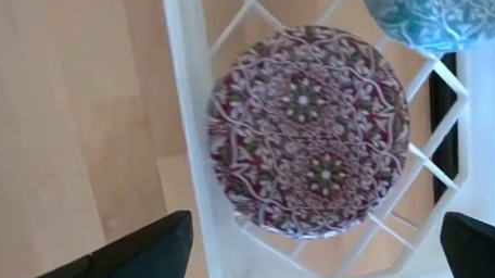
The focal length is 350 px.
- In the picture, would the blue patterned bowl at 440,12 be moved right or left to get to the red patterned bowl at 307,108?
- left
- Starting at the blue patterned bowl at 440,12 in the picture, would you move down or up to reach the red patterned bowl at 307,108?
- down
- In this gripper camera view, is the red patterned bowl at 307,108 narrow enough to fit between fingers that open to 3 centimetres? Reply YES or NO.
- NO
